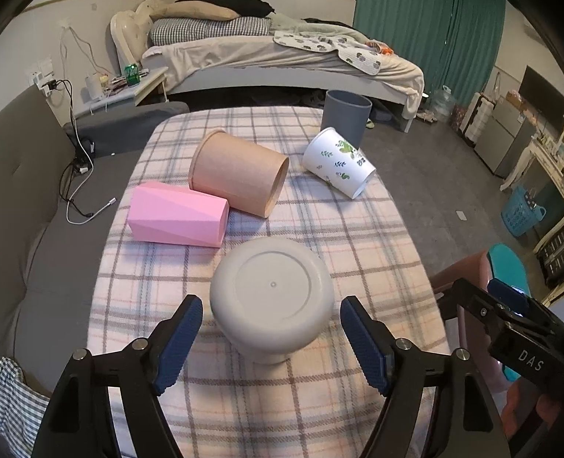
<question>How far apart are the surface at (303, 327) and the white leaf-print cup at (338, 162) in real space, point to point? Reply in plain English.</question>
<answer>approx 21.6 cm</answer>
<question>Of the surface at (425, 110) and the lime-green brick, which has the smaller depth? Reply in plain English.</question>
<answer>I can't answer that: there isn't a lime-green brick in the photo.</answer>
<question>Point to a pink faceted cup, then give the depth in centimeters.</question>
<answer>(178, 219), 19.6 cm</answer>
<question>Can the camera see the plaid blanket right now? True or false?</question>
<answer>True</answer>
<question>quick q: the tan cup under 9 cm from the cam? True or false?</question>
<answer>False</answer>
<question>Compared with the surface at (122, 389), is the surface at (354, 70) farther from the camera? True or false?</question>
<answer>True</answer>
